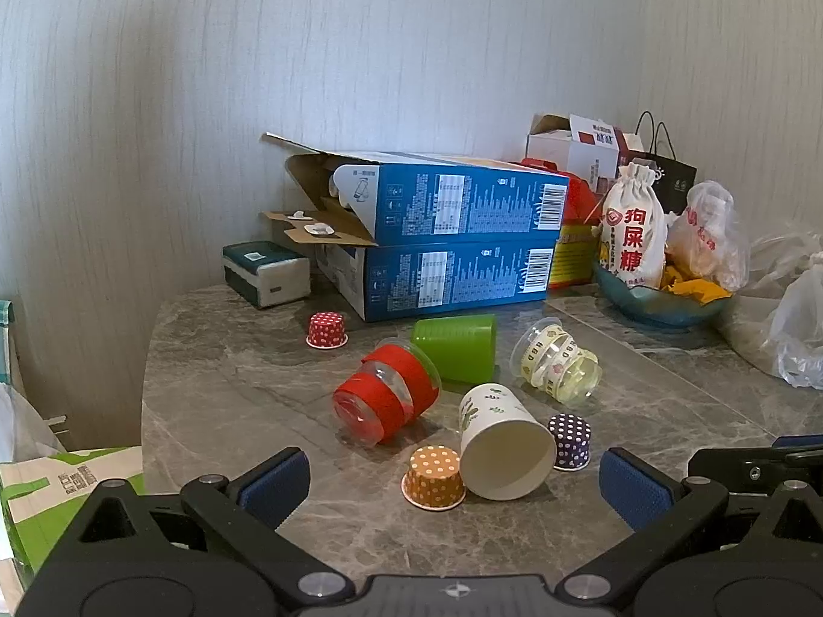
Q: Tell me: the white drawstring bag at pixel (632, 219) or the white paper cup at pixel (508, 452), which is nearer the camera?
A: the white paper cup
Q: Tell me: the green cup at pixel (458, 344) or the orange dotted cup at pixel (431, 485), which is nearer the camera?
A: the orange dotted cup
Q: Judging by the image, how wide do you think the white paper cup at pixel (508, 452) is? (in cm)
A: 6.7 cm
